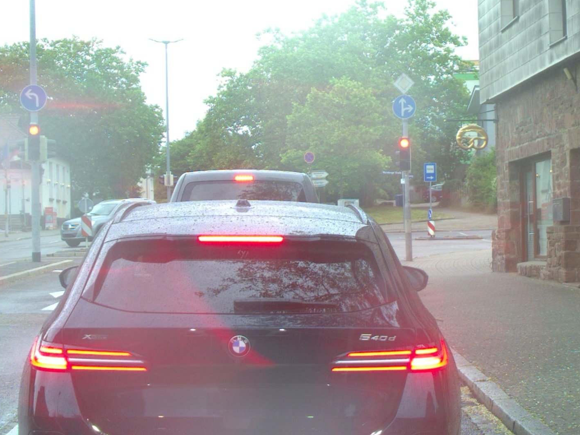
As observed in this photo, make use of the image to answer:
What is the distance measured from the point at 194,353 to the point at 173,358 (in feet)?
0.28

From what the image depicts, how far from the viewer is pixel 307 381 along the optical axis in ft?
17.3

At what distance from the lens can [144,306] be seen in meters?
5.33

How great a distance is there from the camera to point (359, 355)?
5.27 meters

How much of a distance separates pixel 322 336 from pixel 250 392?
35 cm

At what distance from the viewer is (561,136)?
22.8m

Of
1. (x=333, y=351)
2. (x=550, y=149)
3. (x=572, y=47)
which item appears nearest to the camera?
(x=333, y=351)

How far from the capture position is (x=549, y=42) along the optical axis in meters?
22.2

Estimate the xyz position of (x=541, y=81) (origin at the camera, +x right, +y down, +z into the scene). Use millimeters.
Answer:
(4246, -2279, 23720)

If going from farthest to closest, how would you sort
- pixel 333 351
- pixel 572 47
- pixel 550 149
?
pixel 550 149, pixel 572 47, pixel 333 351

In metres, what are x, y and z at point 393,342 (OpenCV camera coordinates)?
(0.40, 0.47, 5.40)

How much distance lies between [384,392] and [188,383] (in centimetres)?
74

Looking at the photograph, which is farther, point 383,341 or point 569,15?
point 569,15

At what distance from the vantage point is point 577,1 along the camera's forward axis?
21.7 metres

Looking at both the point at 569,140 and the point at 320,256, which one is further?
the point at 569,140

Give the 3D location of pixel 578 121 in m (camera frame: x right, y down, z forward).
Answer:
(4.44, -1.47, 21.66)

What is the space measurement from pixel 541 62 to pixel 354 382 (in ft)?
59.6

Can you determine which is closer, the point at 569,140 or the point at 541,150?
the point at 569,140

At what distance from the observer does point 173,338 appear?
533 centimetres

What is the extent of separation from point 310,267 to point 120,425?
3.03 ft

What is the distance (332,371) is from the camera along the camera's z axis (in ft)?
17.4

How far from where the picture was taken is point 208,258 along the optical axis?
5348mm

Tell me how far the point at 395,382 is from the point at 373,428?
0.63ft
